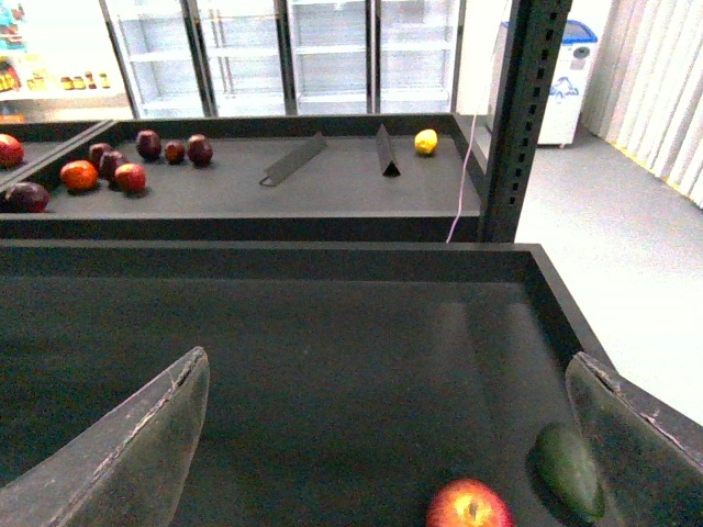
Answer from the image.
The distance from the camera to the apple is 16 in.
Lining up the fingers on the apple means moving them 4 in right and 13 in down.
